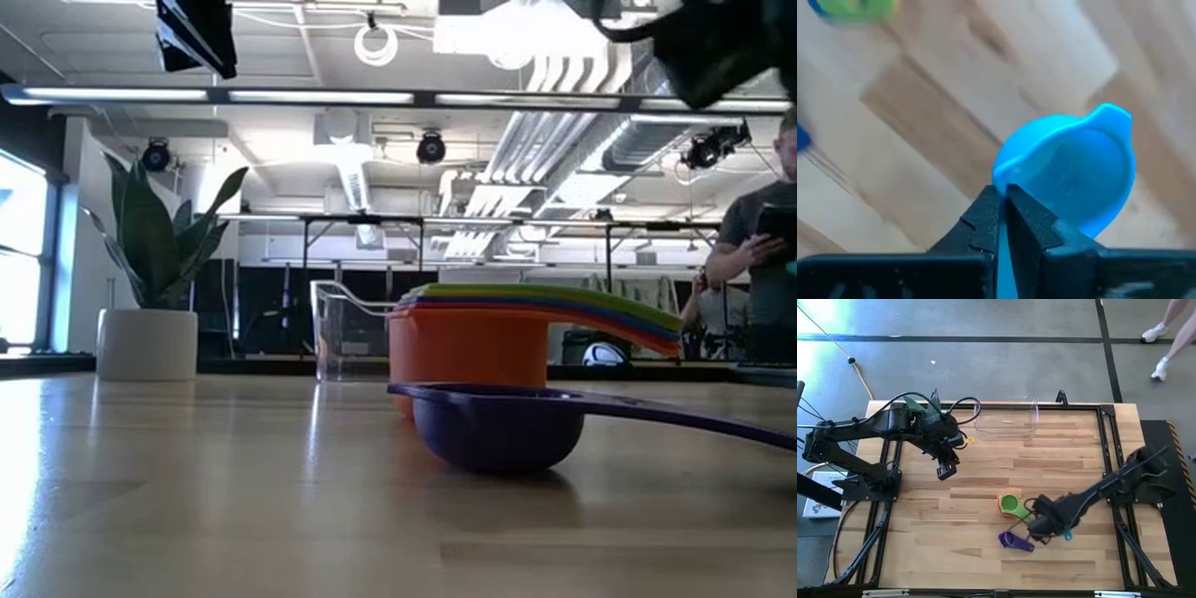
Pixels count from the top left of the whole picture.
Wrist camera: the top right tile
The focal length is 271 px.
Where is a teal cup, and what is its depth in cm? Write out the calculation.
Position in the image: (1071, 177)
Edge pixels: (1016, 131), (1131, 184)
Span in the image = sqrt((1131 - 1016)^2 + (184 - 131)^2) = 127 px
True span ≈ 5.7 cm
Depth = focal length * true span / span in the image = 271 * 5.7 / 127 = 12.2 cm
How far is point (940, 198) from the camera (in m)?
0.187
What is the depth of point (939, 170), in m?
0.181
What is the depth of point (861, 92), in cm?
16.0
